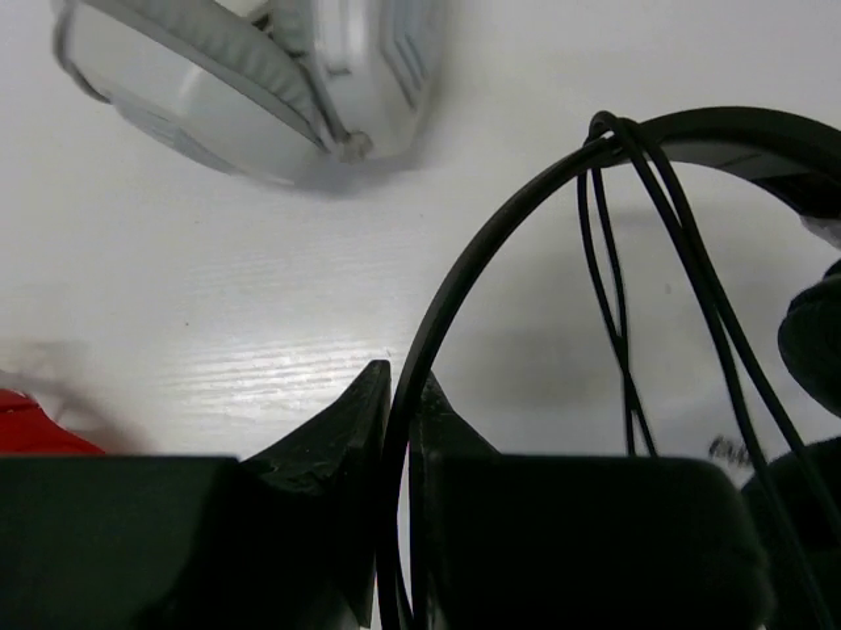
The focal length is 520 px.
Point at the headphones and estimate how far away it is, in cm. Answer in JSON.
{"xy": [255, 88], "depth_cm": 18.2}
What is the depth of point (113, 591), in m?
0.03
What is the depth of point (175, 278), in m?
0.27
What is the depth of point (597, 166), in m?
0.11
